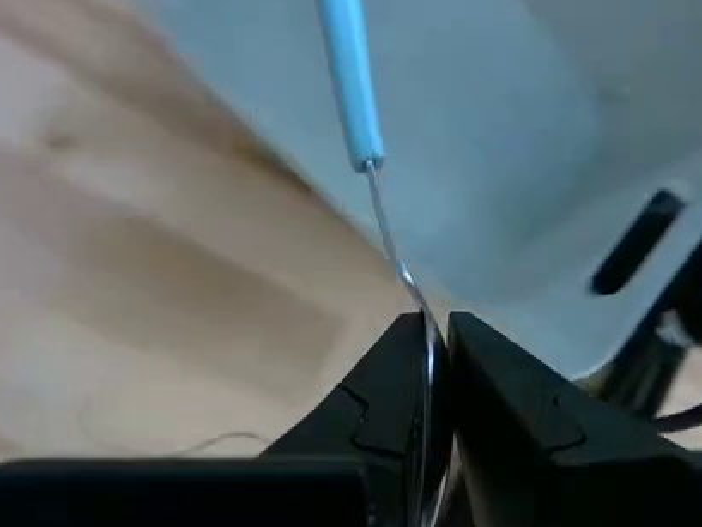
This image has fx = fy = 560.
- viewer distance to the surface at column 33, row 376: 8.2 inches
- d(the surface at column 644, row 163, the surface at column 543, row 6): 3.1 inches
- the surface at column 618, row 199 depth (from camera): 9.0 inches
